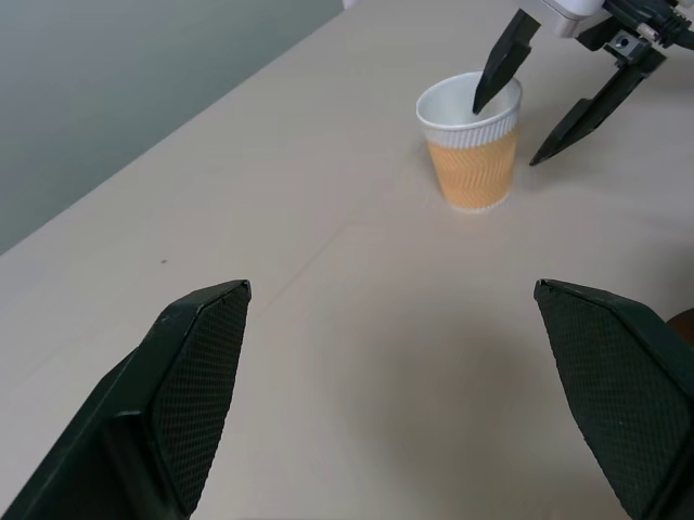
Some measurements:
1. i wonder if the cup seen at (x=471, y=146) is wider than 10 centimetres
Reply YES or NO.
NO
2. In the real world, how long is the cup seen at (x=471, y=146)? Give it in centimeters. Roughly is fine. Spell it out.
ten centimetres
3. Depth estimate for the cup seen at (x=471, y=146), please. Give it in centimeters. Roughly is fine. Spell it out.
twenty-nine centimetres
